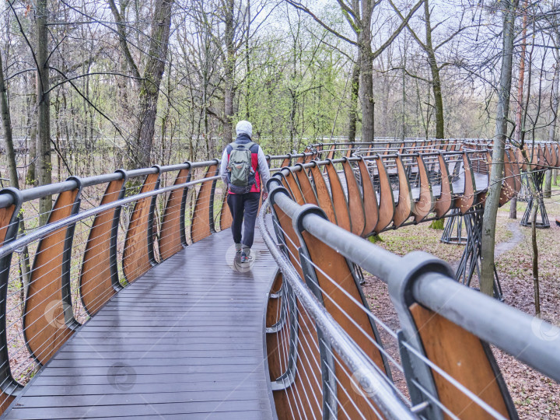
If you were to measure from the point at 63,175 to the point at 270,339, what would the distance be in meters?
23.1

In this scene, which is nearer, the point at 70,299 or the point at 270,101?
the point at 70,299

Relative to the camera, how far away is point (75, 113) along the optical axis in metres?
19.9

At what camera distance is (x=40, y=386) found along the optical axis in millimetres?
3144

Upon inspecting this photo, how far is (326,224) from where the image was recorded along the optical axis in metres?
1.51

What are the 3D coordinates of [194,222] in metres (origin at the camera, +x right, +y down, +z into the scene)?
(-1.39, 0.19, 8.32)

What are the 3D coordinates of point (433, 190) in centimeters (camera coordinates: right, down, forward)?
(444, -57, 1476)

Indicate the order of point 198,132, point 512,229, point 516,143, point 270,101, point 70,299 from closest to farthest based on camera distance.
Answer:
1. point 70,299
2. point 516,143
3. point 198,132
4. point 270,101
5. point 512,229

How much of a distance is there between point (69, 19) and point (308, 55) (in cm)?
1343

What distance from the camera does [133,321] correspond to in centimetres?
433

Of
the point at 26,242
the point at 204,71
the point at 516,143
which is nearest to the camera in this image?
the point at 26,242

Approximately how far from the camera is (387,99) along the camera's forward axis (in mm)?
45227

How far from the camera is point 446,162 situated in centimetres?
1211

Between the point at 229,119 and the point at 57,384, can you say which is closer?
the point at 57,384

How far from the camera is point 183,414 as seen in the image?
287 cm

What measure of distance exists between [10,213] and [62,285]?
3.89 feet

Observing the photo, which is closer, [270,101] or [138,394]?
[138,394]

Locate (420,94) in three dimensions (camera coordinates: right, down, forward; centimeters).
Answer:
(1079, -888, 3928)

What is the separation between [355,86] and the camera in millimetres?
23734

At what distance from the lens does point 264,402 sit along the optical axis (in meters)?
3.00

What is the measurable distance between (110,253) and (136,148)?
5.33m

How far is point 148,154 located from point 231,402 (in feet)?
27.5

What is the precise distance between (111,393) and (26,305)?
1046 mm
